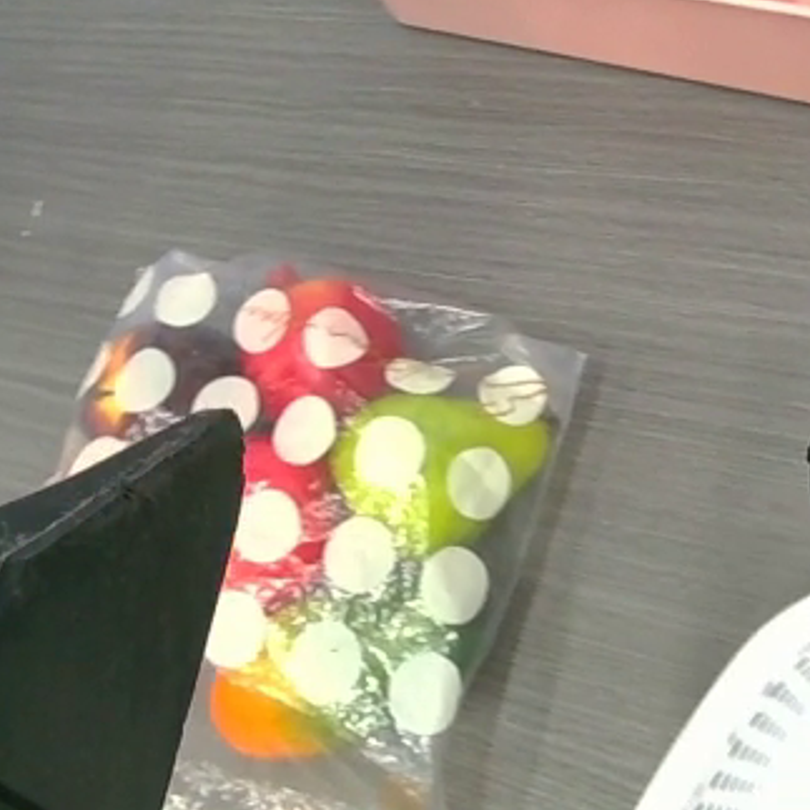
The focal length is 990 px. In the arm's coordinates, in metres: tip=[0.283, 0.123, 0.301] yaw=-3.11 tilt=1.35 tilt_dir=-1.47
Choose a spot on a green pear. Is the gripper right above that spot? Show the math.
Green pear: at (462, 452)
Spot straight below the gripper: (745, 666)
Offset right in the image ≈ -0.099 m
Offset up in the image ≈ 0.079 m
Image right, in the arm's axes = (cos(yaw), sin(yaw)) = (cos(-3.11), sin(-3.11)) = (-1.000, -0.032)
Image up, in the arm's axes = (-sin(yaw), cos(yaw)) = (0.032, -1.000)
Move = offset right × image right + offset up × image up = -0.099 × (-1.000, -0.032) + 0.079 × (0.032, -1.000) = (0.102, -0.076) m
Goal = tip + move = (0.283, 0.123) + (0.102, -0.076) = (0.385, 0.047) m
Length of the move = √(0.102² + (-0.076)²) = 0.127 m
Lined up (within 0.02 m)? 0.127 ≥ 0.02, so no
